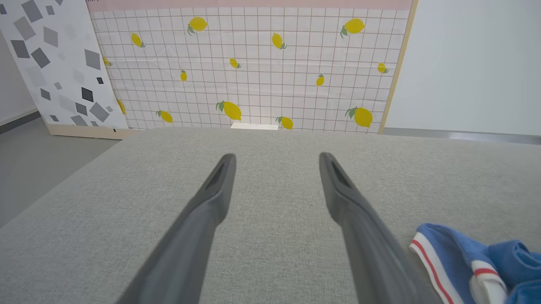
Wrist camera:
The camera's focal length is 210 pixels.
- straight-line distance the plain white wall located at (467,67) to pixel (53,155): 211.3cm
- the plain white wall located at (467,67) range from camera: 91.7cm
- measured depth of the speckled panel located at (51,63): 94.6cm
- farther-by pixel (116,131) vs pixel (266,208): 87.7cm
